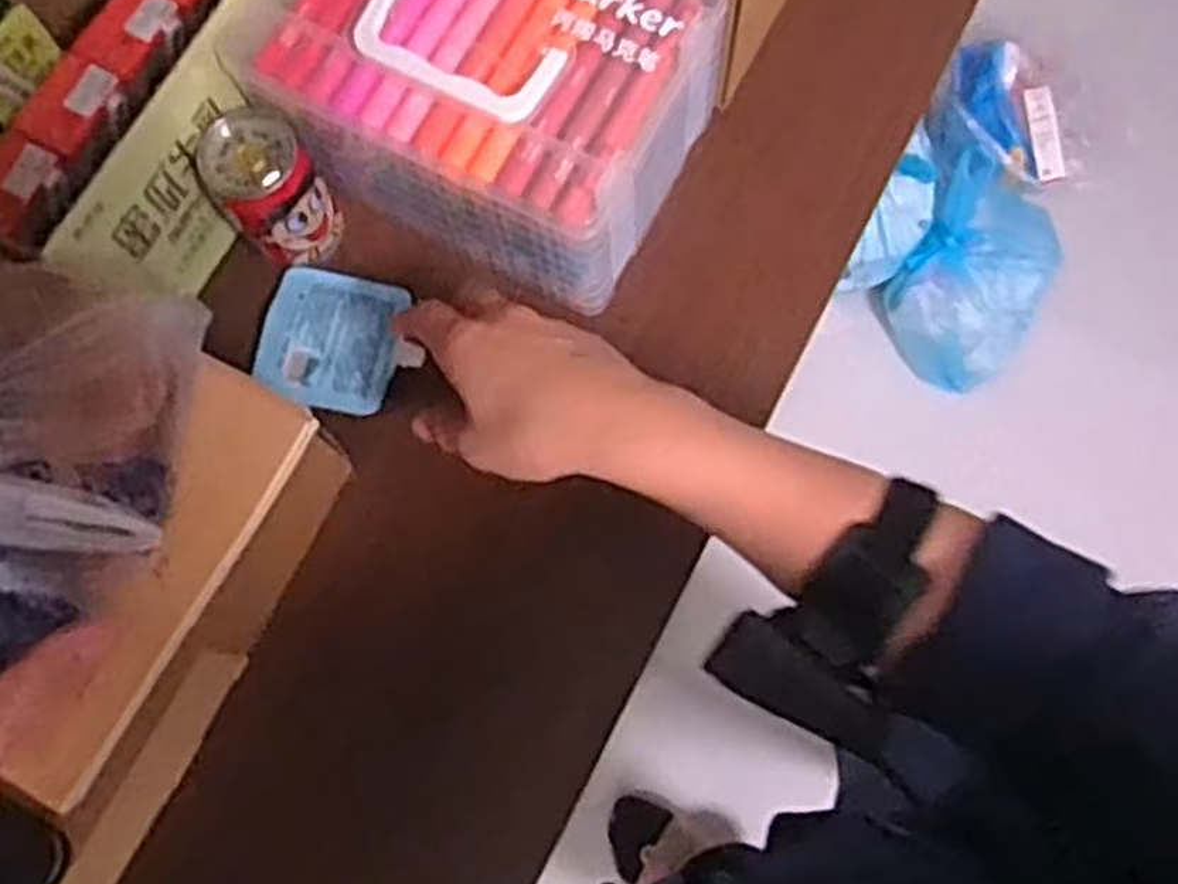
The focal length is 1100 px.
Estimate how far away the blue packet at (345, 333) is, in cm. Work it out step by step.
Edges: (250, 365), (420, 365)
Real size: about 9.3 cm
Size in the image = 420 - 250 = 170 px
Depth = focal length * real size / size in the image = 1100 * 9.3 / 170 = 60.2 cm
